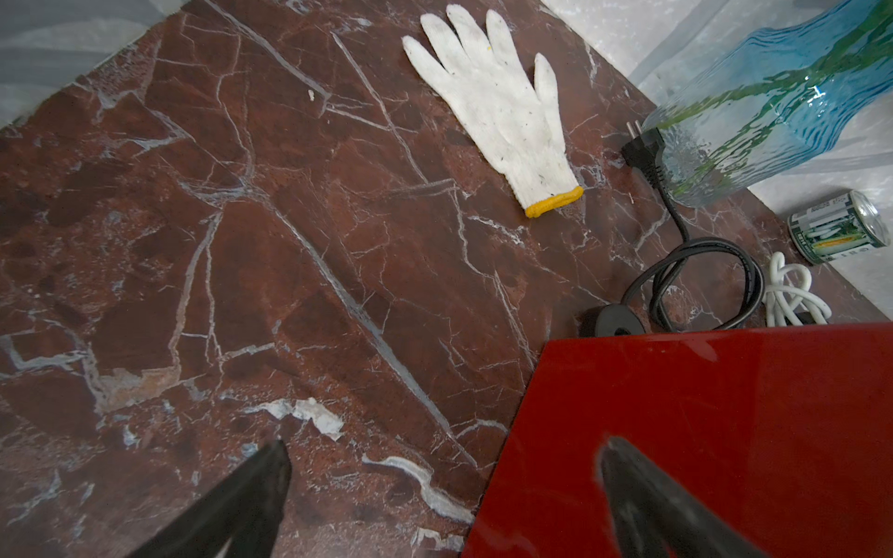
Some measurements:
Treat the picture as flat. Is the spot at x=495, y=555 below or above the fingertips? The spot at x=495, y=555 appears below the fingertips in the picture.
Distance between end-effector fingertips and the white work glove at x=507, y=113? Looks like 0.281 metres.
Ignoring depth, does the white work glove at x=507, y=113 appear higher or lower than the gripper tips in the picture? In the picture, the white work glove at x=507, y=113 appears higher than the gripper tips.
